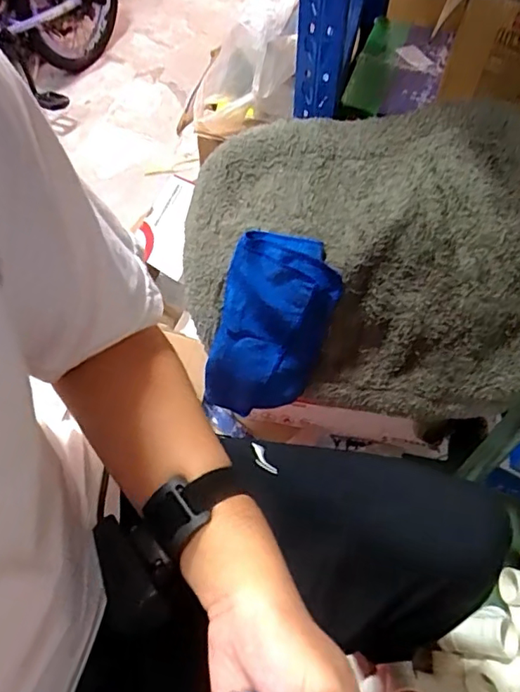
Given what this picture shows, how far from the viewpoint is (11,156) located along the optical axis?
23.3 cm

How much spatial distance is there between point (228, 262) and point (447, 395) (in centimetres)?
38.0

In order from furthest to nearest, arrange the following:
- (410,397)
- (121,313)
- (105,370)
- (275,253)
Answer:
1. (410,397)
2. (275,253)
3. (105,370)
4. (121,313)

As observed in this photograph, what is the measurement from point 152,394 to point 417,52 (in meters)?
1.004

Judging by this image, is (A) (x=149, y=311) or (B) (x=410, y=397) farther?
(B) (x=410, y=397)

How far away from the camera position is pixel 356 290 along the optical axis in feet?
2.608

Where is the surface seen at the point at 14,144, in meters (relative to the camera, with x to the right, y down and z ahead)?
(-0.105, -0.086, 0.236)

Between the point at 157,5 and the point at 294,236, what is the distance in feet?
4.635

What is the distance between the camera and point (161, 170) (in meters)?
1.527

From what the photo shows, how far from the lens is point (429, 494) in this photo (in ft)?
1.582

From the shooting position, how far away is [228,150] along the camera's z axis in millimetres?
822

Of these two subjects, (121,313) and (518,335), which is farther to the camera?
(518,335)

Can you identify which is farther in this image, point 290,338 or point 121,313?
point 290,338

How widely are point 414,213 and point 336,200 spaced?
12.6cm

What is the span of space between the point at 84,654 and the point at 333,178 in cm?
70.7

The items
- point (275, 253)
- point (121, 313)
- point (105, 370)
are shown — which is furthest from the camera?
point (275, 253)

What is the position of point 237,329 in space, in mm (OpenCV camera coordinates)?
(-33, -24, 818)

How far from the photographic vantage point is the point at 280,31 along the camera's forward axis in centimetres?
96.9

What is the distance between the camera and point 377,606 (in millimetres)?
427

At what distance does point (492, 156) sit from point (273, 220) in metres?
0.312

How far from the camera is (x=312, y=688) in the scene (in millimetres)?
254

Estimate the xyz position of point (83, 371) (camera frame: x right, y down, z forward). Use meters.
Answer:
(-0.125, 0.018, 0.393)

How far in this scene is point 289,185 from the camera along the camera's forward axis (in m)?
0.826
